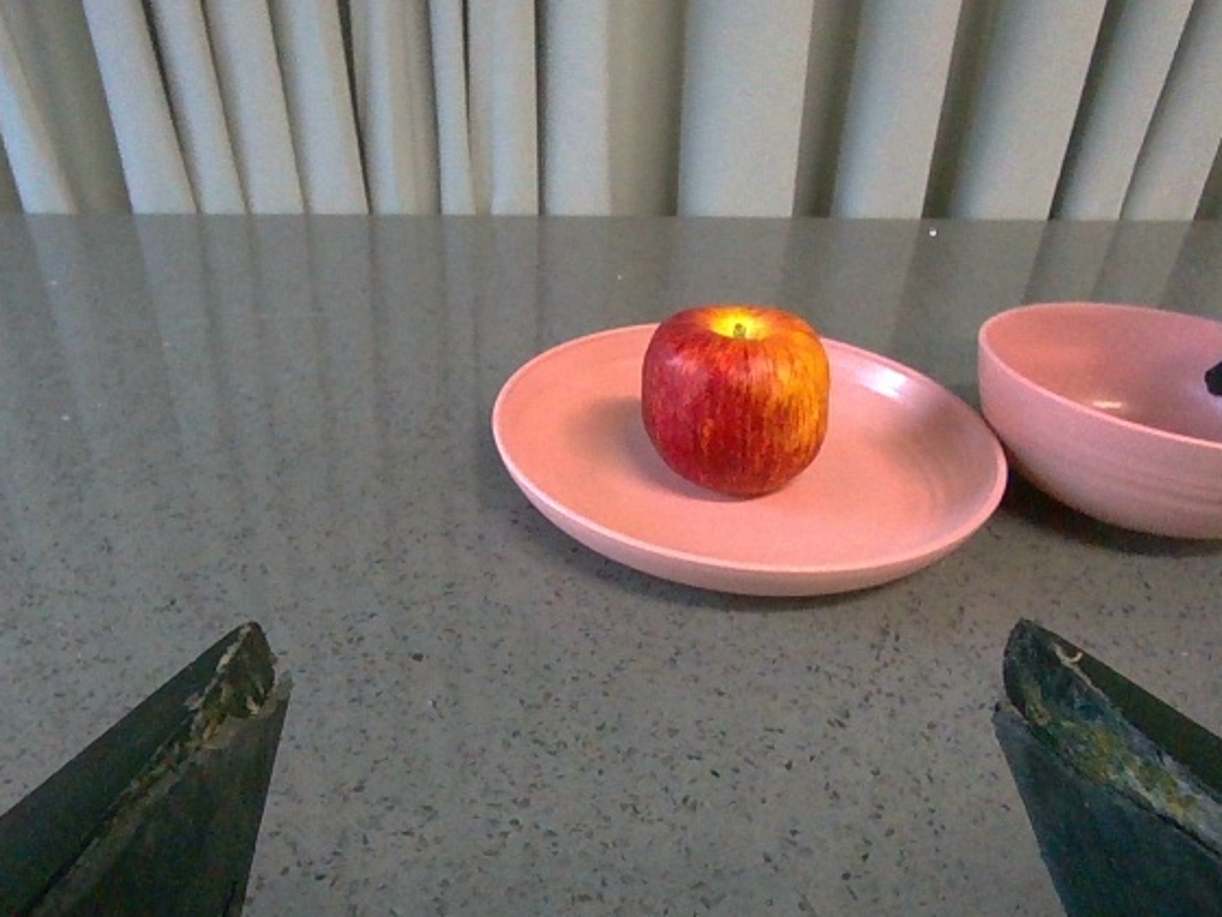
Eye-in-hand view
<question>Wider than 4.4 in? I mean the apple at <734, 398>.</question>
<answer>no</answer>
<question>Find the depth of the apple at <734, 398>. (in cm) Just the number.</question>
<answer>29.5</answer>
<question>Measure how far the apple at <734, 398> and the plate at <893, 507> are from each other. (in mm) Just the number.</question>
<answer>81</answer>
